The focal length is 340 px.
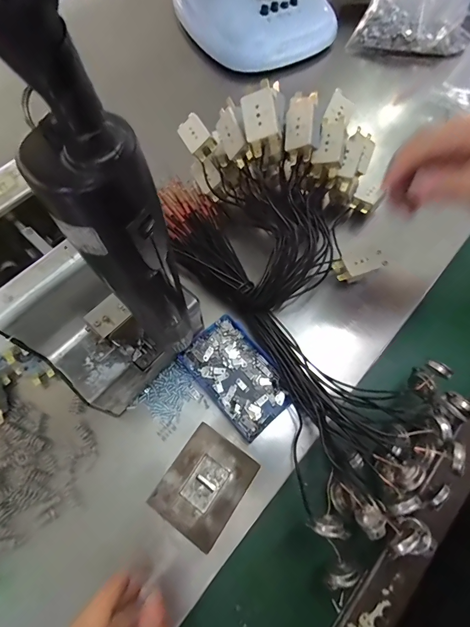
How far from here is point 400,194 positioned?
28.4 centimetres

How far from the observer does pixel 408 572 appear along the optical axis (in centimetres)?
30.0

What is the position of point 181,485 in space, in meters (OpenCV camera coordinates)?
(-0.046, 0.146, 0.288)

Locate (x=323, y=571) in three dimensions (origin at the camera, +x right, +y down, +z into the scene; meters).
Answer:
(0.072, 0.211, 0.276)

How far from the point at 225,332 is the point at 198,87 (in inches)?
17.99

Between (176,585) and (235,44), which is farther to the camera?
(235,44)

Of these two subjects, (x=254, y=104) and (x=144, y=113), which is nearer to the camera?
(x=254, y=104)

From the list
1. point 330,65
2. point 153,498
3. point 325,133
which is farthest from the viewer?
point 330,65

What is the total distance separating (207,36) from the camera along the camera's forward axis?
0.573 metres

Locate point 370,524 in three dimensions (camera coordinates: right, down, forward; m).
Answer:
(0.114, 0.178, 0.285)

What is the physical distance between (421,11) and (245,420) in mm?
705

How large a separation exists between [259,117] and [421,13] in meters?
0.517

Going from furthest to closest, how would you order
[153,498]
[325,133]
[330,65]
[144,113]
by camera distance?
1. [330,65]
2. [144,113]
3. [325,133]
4. [153,498]

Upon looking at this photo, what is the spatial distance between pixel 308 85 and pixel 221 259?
473mm

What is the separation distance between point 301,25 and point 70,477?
71.3cm

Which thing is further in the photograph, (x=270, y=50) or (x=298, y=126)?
(x=270, y=50)

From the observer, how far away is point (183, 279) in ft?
1.354

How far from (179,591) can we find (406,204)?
16.41 inches

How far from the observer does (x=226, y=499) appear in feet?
0.920

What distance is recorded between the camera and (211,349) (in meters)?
0.353

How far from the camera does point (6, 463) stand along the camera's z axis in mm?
309

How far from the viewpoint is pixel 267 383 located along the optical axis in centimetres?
33.9

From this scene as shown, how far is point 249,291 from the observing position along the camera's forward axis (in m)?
0.348
